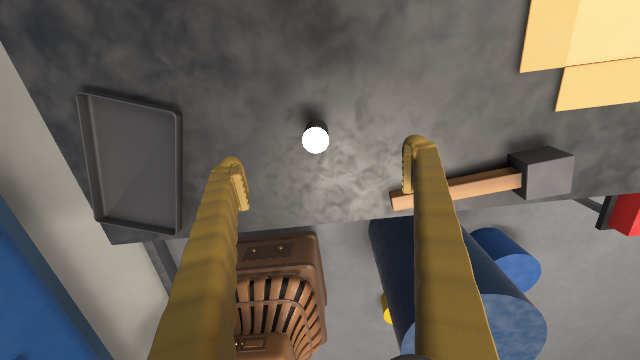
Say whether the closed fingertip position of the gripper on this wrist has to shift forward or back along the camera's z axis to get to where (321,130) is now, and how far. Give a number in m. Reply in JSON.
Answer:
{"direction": "forward", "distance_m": 0.096}

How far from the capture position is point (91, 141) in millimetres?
393

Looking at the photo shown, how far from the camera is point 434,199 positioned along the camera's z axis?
0.410ft

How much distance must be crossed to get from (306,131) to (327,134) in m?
0.028

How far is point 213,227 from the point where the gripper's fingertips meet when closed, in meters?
0.125

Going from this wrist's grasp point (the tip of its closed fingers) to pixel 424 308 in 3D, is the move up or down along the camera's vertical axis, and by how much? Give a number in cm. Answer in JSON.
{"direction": "down", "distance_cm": 4.9}

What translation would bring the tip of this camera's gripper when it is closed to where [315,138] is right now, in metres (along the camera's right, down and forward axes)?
(-0.008, -0.042, 0.100)

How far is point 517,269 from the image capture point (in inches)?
50.98

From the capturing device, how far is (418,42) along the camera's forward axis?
34.1 cm

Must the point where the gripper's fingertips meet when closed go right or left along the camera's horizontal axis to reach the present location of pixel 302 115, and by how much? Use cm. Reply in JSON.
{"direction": "left", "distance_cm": 2.9}

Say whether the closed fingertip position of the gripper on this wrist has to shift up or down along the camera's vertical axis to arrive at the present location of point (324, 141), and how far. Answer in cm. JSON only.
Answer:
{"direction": "up", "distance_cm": 3.9}

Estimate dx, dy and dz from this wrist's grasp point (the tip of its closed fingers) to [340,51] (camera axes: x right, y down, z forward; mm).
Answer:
(26, -164, 113)

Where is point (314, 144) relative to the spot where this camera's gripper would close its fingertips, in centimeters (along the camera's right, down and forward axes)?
(-1.0, -3.5, 10.3)

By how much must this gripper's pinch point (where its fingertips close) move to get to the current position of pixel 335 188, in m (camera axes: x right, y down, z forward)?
(0.024, 0.027, 0.194)

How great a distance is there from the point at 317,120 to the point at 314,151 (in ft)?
0.192

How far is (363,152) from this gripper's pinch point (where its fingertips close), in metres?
0.184

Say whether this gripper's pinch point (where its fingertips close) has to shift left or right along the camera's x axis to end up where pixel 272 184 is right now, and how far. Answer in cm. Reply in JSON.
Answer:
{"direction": "left", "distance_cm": 8.3}

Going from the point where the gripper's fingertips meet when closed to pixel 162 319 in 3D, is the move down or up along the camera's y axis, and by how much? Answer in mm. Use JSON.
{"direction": "down", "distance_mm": 56}

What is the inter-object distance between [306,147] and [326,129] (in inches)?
1.56

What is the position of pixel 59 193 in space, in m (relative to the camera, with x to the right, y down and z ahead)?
(-1.089, 0.056, 1.054)
